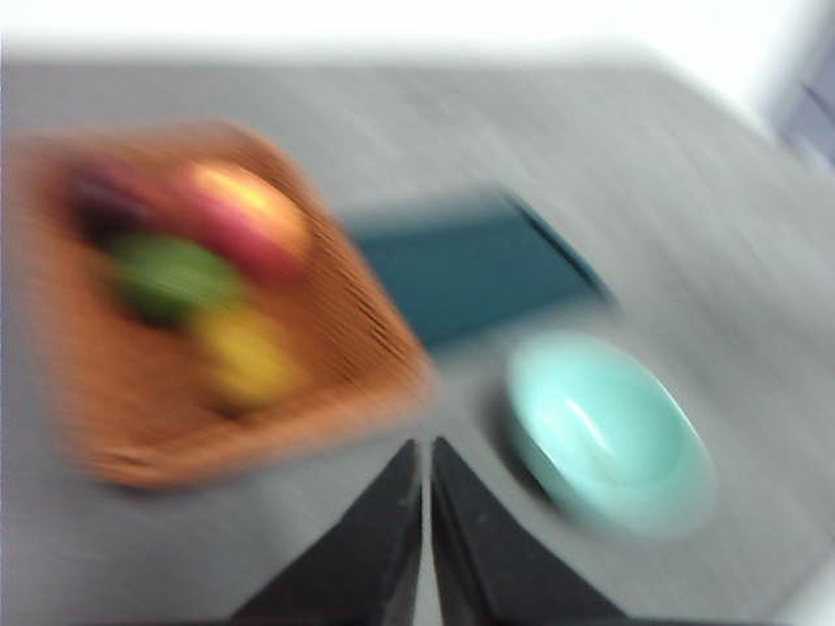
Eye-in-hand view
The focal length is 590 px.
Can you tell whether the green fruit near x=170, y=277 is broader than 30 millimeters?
Yep
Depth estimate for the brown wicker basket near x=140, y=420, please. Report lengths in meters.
I'd estimate 0.360 meters.
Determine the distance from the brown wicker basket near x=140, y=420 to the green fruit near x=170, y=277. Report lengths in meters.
0.092 meters or so.
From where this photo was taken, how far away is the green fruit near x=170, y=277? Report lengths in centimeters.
The depth is 38.5 centimeters.
